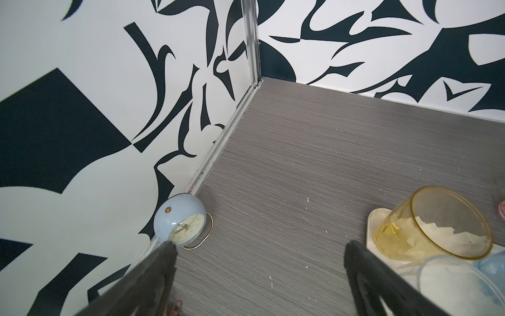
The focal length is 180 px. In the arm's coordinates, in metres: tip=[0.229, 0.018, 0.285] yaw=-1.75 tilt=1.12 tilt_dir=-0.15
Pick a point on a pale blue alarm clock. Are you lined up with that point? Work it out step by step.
Pale blue alarm clock: pixel (179, 217)
Going straight down, the gripper lands at: (265, 284)
Error right in the image ≈ -0.139 m
Error up in the image ≈ 0.082 m
Image right, in the arm's axes = (cos(yaw), sin(yaw)) = (cos(-1.75), sin(-1.75)) = (-0.178, -0.984)
Image up, in the arm's axes = (-sin(yaw), cos(yaw)) = (0.984, -0.178)
Move = error right × image right + error up × image up = -0.139 × (-0.178, -0.984) + 0.082 × (0.984, -0.178) = (0.105, 0.122) m
Goal = tip + move = (0.229, 0.018) + (0.105, 0.122) = (0.334, 0.140) m
Distance to move = √(0.105² + 0.122²) = 0.161 m
Lined up (within 0.02 m)? 0.161 ≥ 0.02, so no
